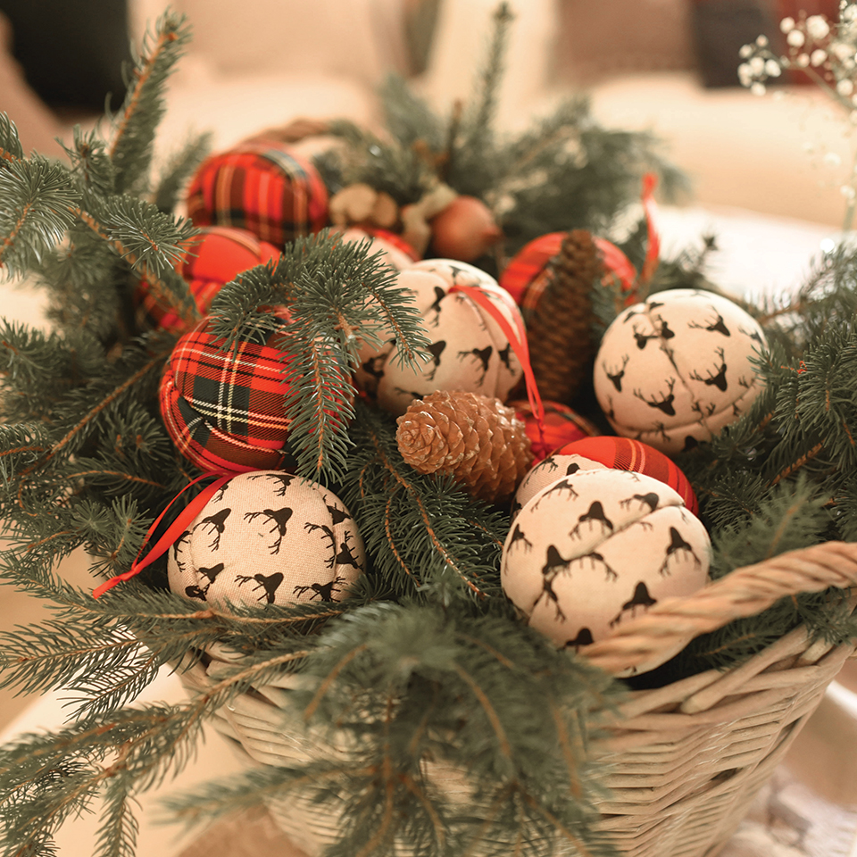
<question>farther from camera: the fabric ornament ball @ (601, 554) than the fir sprig @ (145, 98)? Reply YES or NO.</question>
<answer>NO.</answer>
<question>What's the distance between the pine cone @ (562, 317) and the fabric ornament ball @ (601, 554)? No need to be exact.</question>
<answer>Measured point to point, the pine cone @ (562, 317) and the fabric ornament ball @ (601, 554) are 7 in apart.</answer>
<question>Tell which is farther away: the pine cone @ (562, 317) or the plaid ornament ball @ (226, 403).</question>
<answer>As for the pine cone @ (562, 317) and the plaid ornament ball @ (226, 403), the farther away is the pine cone.</answer>
<question>depth of the point at (685, 400)
No need to be exact.</question>
<answer>From where the picture was taken, the point at (685, 400) is about 19 in away.</answer>
<question>distance from camera to the red ribbon loop @ (517, 348)? No need to be exact.</question>
<answer>In camera coordinates, the red ribbon loop @ (517, 348) has a depth of 19 in.</answer>
<question>Say the depth of the point at (192, 422). No need to be exact.</question>
<answer>The range from the camera to the point at (192, 422) is 18 in.</answer>
<question>Tell me the distance between the camera and the point at (303, 306). No need to be exact.</question>
<answer>The camera's distance to the point at (303, 306) comes out to 17 in.</answer>
